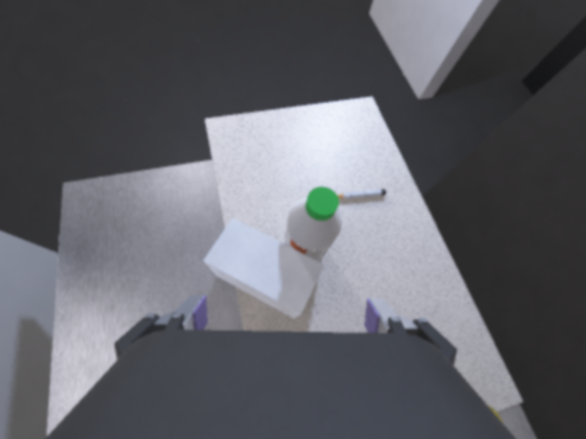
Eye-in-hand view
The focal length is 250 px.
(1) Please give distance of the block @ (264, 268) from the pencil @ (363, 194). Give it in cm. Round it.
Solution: 21 centimetres.
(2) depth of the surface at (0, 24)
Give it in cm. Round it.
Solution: 142 centimetres.
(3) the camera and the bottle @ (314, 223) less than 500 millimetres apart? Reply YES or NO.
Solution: YES.
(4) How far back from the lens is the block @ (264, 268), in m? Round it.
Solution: 0.27 metres.
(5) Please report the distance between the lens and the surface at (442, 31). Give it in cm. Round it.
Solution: 126 centimetres.
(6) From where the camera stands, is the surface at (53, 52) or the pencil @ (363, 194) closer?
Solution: The pencil @ (363, 194).
